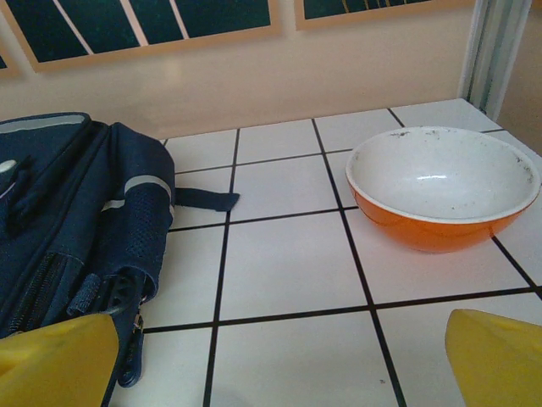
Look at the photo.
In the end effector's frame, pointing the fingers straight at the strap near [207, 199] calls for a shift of 64 millimetres left and 66 millimetres down.
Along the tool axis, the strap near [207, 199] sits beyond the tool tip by 226 millimetres.
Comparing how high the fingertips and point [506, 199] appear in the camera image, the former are lower.
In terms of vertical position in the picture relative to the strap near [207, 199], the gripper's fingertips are further down.
